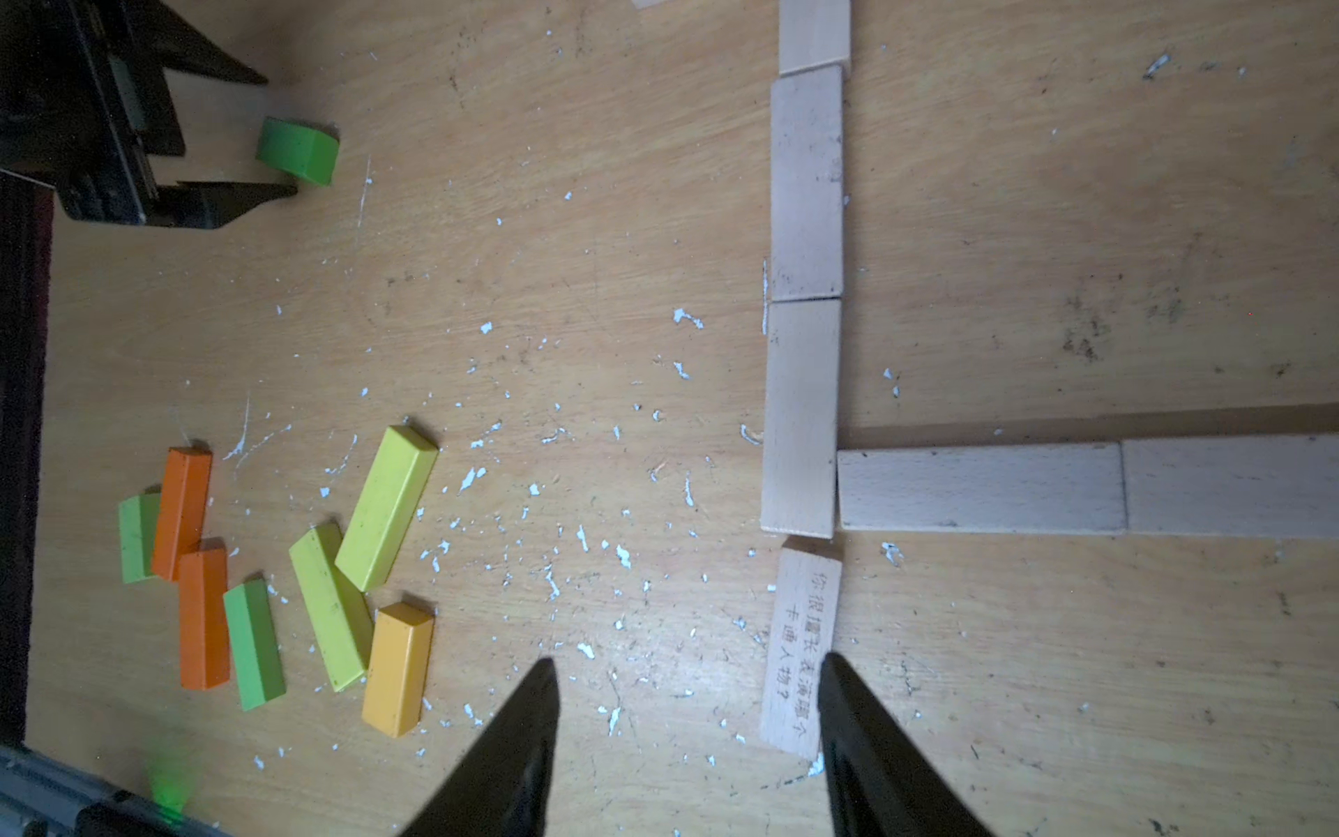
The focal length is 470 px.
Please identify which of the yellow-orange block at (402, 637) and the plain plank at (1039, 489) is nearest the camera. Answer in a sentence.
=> In this photo, of the yellow-orange block at (402, 637) and the plain plank at (1039, 489), the one closer to the camera is the plain plank.
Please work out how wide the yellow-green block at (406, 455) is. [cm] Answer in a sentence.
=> The yellow-green block at (406, 455) measures 3 cm across.
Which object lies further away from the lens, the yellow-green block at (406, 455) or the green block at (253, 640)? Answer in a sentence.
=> Of the yellow-green block at (406, 455) and the green block at (253, 640), the one farther from the camera is the green block.
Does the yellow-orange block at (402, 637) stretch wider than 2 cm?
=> Yep.
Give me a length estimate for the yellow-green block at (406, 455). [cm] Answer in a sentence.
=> The longest visible dimension of the yellow-green block at (406, 455) is 9 cm.
